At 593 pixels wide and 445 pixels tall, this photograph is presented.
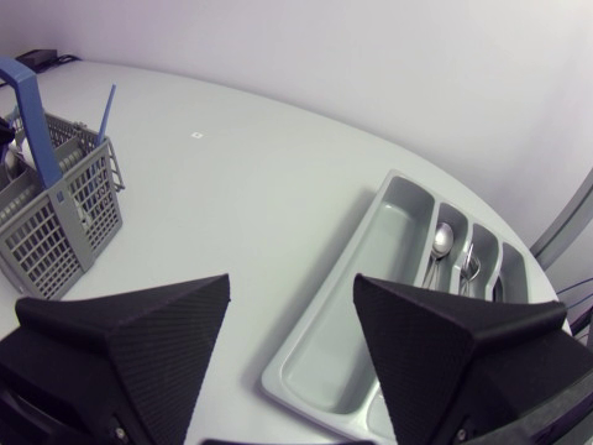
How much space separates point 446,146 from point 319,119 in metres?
0.333

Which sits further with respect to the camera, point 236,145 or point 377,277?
point 236,145

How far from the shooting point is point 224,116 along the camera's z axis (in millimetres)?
531

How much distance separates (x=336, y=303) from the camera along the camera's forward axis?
0.293 metres

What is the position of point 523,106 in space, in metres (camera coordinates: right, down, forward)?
(0.565, -0.277, 0.482)

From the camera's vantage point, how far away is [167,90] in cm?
57.3

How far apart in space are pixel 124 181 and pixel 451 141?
70.5 centimetres

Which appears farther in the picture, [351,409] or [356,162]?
[356,162]

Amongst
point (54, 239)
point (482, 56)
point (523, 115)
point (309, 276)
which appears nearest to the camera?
point (54, 239)

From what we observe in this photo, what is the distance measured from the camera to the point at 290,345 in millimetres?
214

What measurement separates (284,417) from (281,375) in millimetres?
47

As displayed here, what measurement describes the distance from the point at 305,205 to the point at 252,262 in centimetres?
12.8

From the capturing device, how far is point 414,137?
63.6 cm

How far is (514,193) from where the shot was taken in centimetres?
63.1

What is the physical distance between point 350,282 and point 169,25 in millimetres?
776

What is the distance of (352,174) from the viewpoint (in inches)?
19.09

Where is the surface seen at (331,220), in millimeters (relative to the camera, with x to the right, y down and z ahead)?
(49, -2, 386)

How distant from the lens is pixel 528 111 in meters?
0.484

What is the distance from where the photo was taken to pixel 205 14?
543 millimetres

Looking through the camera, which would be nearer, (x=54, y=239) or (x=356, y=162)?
(x=54, y=239)

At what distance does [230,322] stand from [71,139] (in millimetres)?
248

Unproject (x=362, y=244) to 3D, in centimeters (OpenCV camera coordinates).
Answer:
(8.7, 2.9, 36.3)

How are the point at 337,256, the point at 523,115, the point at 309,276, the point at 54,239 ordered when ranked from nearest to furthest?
the point at 54,239 → the point at 309,276 → the point at 337,256 → the point at 523,115
